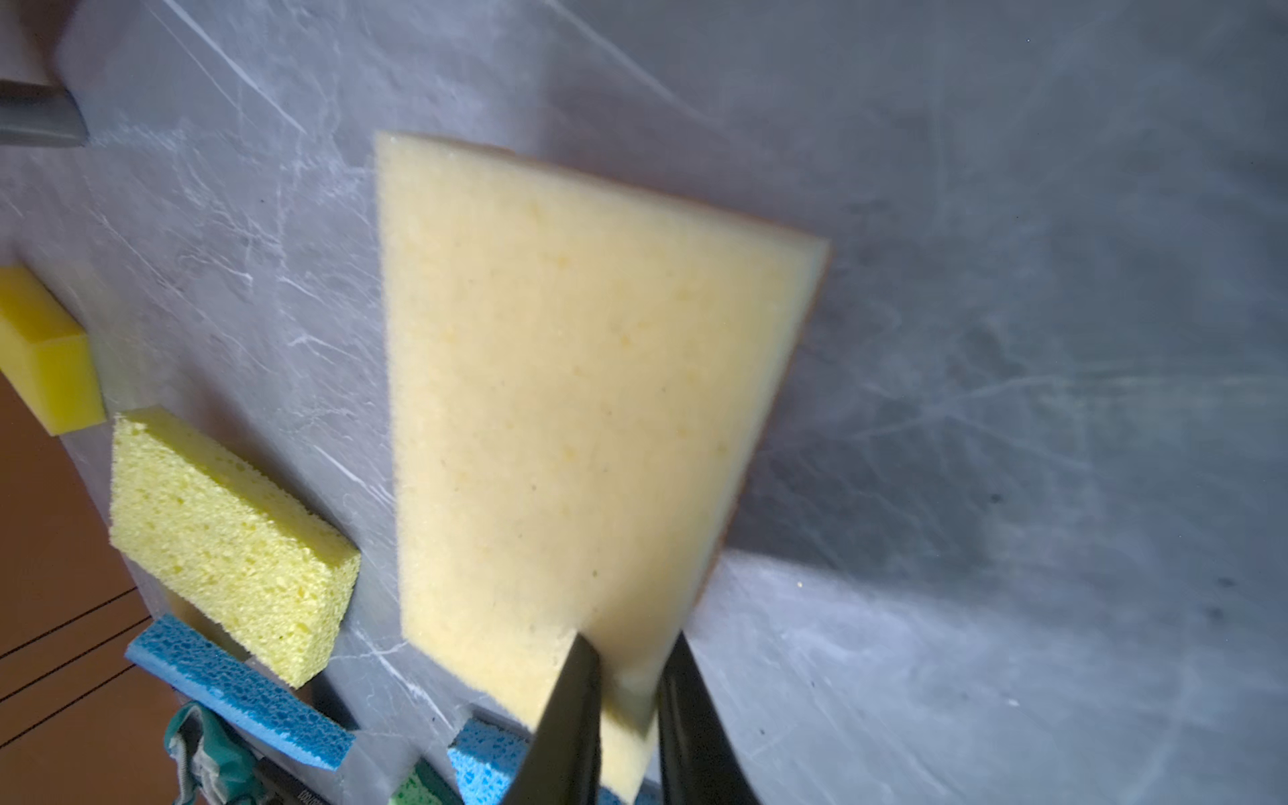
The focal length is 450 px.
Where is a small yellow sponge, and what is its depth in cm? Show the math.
Position in the image: (212, 529)
Endpoints: (113, 449), (338, 627)
Apparent span = √((338 − 113)² + (627 − 449)²) = 287 px
True span ≈ 12.6 cm
Depth = focal length × true span / apparent span = 450 × 12.6 / 287 = 19.8 cm
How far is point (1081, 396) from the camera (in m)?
0.07
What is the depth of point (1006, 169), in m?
0.07
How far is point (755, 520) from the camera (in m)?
0.10
